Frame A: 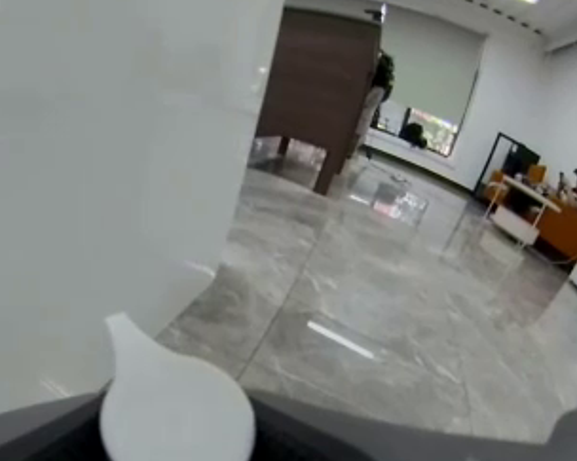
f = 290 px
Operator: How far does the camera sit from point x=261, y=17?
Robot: 0.316 m
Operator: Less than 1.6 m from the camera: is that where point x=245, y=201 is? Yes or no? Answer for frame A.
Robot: Yes
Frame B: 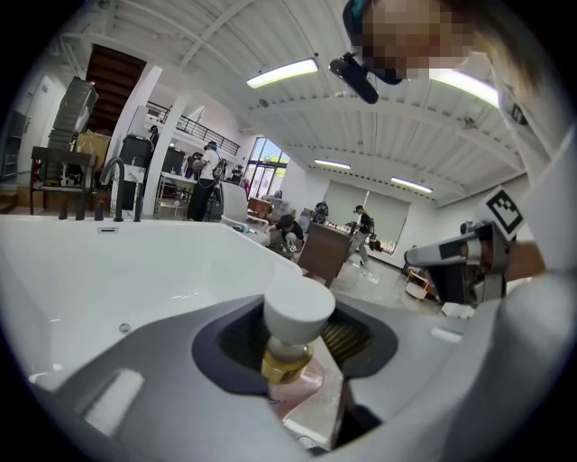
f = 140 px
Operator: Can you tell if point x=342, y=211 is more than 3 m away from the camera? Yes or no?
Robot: Yes
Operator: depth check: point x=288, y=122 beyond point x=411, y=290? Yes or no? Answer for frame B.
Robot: Yes
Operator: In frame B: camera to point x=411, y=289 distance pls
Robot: 2.097 m
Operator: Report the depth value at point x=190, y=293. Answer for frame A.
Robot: 0.436 m
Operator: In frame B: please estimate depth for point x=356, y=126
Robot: 2.227 m
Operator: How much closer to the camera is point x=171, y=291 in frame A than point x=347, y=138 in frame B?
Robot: 2.389 m
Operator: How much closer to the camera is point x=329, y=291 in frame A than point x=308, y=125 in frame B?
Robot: 2.148 m
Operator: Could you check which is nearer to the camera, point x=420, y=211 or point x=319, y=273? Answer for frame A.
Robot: Point x=319, y=273
